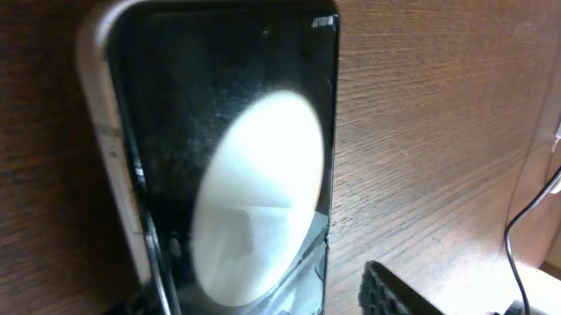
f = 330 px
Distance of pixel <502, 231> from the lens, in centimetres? 34.5 cm
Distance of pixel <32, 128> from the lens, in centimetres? 6.3 cm
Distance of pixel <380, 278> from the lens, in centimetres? 8.4 cm
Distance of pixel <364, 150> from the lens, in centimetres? 13.4 cm
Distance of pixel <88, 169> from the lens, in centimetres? 7.1 cm
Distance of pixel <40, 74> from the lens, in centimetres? 6.1 cm
